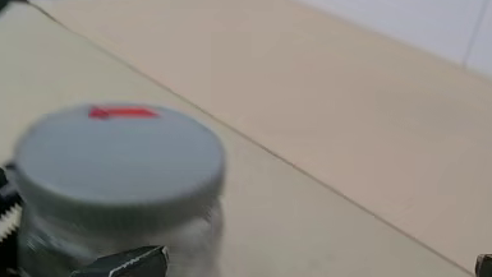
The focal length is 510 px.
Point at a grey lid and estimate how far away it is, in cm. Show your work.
Pixel: (123, 167)
Endpoints: (15, 167), (224, 167)
Apparent size = 224 - 15 = 209 px
Real size ~ 4.8 cm
Depth = focal length * real size / apparent size = 510 * 4.8 / 209 = 11.7 cm
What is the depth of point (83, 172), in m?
0.12
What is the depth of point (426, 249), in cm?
33.0
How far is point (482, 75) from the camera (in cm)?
66.8
